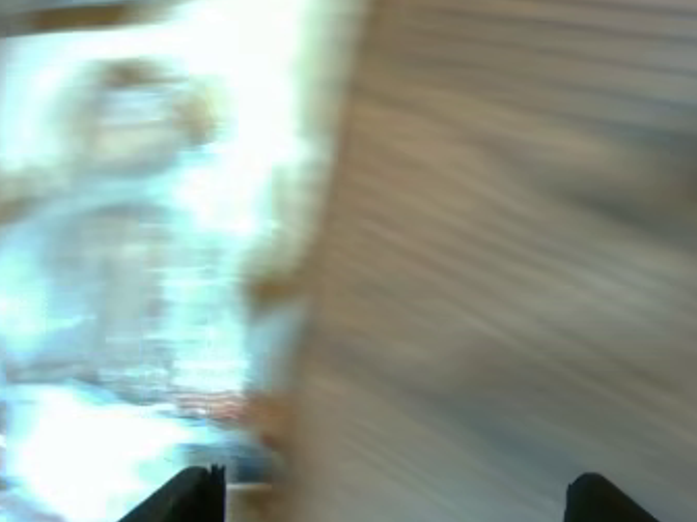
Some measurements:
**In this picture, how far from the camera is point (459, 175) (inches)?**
6.9 inches

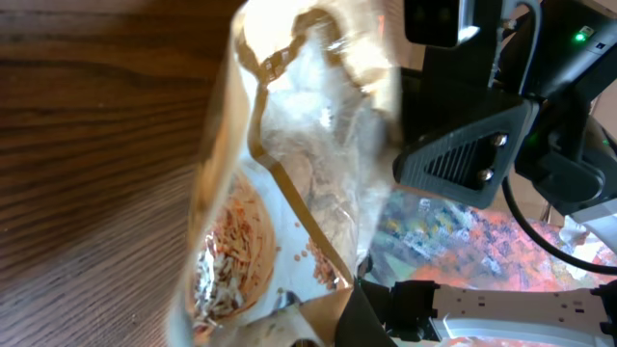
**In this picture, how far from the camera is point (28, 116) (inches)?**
3.7 inches

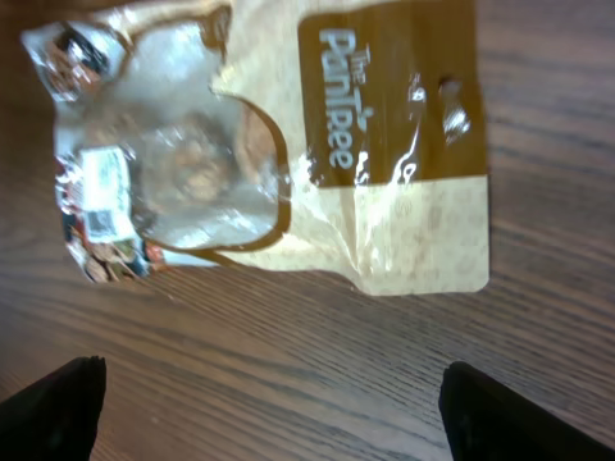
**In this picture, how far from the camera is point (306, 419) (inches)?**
8.2 inches

